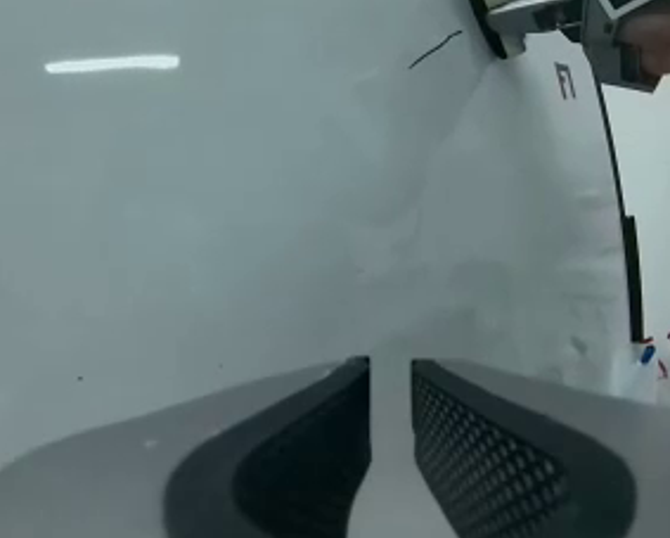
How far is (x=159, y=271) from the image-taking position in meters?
0.21

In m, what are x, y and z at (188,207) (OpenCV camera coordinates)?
(-0.089, -0.035, 0.210)

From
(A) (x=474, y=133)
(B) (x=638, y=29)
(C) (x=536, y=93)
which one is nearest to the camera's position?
(B) (x=638, y=29)

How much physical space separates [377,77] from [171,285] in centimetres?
22.0

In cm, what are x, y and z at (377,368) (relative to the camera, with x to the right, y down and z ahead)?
(3.2, 7.8, 28.2)

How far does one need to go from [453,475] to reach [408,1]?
360 millimetres

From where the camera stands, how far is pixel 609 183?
49.5cm

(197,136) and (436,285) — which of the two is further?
(436,285)

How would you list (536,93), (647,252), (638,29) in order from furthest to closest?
(647,252) > (536,93) > (638,29)

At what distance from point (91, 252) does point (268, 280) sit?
0.11 metres

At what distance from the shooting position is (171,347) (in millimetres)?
213

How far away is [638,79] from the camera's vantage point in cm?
22.7

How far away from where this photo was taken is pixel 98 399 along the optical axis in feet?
0.64

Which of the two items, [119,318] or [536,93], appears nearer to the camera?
[119,318]

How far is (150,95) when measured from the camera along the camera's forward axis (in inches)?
7.52

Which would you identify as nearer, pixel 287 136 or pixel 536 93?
pixel 287 136

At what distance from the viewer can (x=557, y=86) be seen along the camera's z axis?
1.327 feet

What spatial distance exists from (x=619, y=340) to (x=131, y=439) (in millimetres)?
701

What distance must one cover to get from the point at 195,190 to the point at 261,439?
173mm

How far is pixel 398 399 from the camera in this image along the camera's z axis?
0.29m

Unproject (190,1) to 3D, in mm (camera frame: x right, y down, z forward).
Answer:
(-104, -172, 191)

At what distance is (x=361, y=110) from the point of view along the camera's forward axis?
0.850 ft

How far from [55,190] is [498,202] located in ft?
1.21
